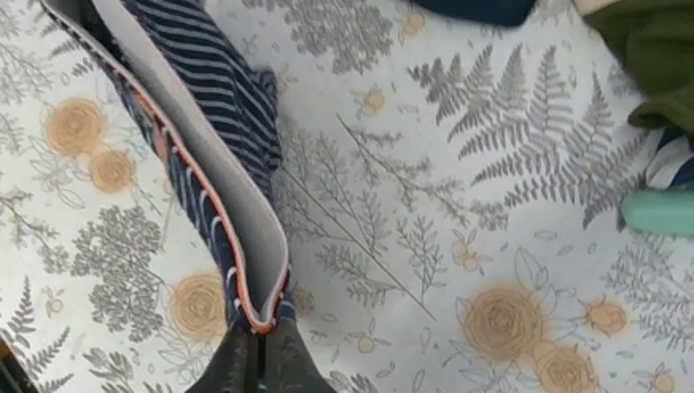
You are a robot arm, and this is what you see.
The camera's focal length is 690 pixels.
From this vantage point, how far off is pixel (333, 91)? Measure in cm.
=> 43.8 cm.
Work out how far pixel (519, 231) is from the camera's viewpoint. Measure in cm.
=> 41.0 cm.
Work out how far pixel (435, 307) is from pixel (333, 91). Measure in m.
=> 0.147 m.
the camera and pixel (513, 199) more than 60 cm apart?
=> No.
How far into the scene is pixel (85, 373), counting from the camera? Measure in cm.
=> 38.6 cm.
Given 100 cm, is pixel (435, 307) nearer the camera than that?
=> Yes.
